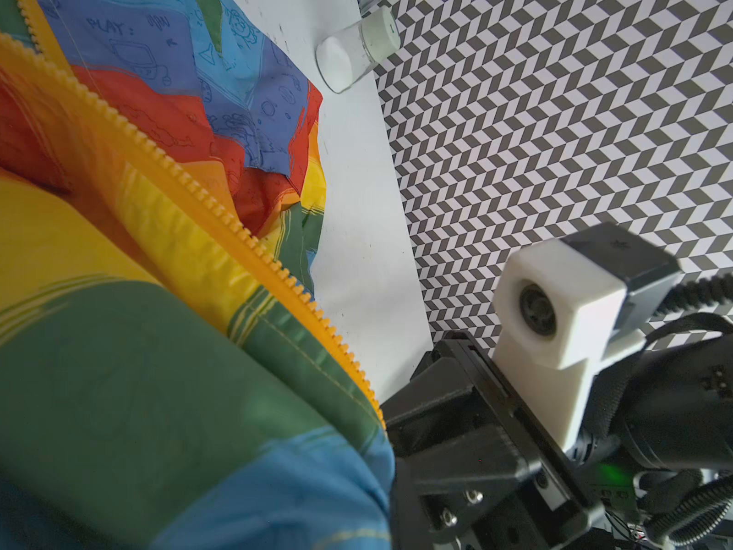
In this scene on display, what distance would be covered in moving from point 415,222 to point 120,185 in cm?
63.9

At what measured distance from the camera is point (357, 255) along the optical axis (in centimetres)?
49.1

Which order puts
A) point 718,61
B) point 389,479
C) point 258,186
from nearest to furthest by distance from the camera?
point 389,479
point 258,186
point 718,61

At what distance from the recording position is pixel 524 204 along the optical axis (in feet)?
1.911

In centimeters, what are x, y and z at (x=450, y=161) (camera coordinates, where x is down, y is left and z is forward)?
(-21.1, -17.4, 63.4)

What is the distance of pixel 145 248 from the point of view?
0.279 feet

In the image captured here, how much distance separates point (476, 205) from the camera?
2.053 ft

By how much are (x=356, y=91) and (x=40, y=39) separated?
490mm

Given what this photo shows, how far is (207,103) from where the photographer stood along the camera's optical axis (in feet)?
0.877

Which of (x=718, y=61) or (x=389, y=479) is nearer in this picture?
(x=389, y=479)

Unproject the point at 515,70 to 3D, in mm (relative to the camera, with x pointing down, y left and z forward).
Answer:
(-328, -260, 549)

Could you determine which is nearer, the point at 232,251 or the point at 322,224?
the point at 232,251

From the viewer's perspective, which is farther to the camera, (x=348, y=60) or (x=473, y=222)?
(x=473, y=222)

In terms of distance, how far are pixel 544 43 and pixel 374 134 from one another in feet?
1.001

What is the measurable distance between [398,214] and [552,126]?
29.6cm

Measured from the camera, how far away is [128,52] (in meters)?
0.223

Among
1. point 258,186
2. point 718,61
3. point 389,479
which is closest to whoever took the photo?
point 389,479

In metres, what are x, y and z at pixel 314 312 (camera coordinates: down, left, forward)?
(0.011, 0.014, 0.087)

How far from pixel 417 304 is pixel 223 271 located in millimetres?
564

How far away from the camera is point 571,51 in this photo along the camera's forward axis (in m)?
0.506

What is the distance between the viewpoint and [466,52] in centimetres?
57.9

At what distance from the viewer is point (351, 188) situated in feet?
1.697

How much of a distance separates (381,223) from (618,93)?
0.412m
